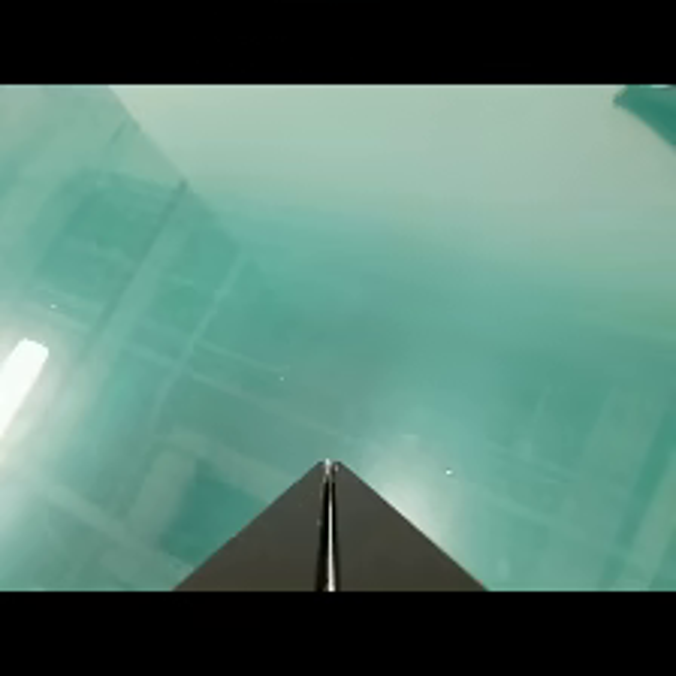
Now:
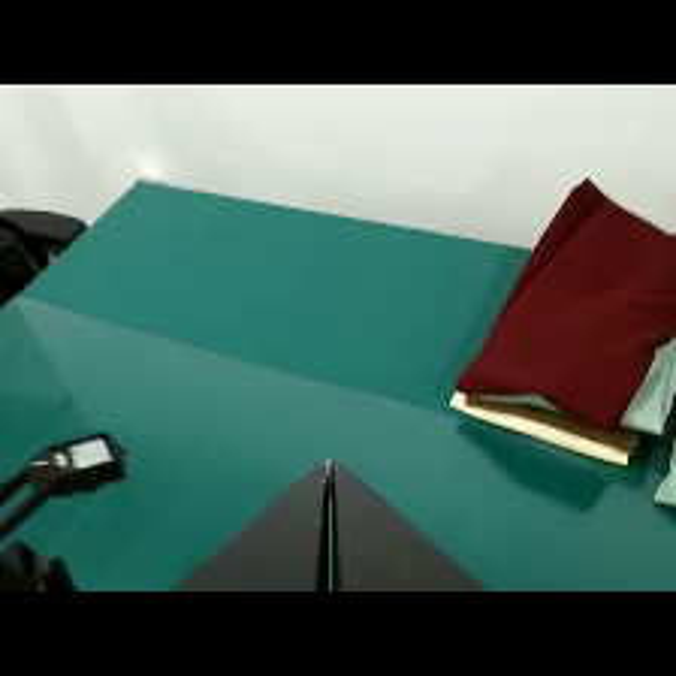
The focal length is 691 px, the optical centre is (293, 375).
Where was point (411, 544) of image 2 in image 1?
on the gripper
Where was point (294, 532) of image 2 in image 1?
on the gripper
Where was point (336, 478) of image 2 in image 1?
on the gripper
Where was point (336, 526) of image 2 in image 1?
on the gripper
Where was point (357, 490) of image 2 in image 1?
on the gripper
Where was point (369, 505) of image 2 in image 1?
on the gripper
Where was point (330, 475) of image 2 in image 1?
on the gripper
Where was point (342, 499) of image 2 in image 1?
on the gripper
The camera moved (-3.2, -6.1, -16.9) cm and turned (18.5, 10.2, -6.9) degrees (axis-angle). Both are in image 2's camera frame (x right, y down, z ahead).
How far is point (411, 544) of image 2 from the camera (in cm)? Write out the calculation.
Same point in image 1: it moves with the camera, so can't triangulate
Estimated depth ≈ 12.0 cm
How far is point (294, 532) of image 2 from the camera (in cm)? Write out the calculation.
Same point in image 1: it moves with the camera, so can't triangulate
Estimated depth ≈ 12.5 cm
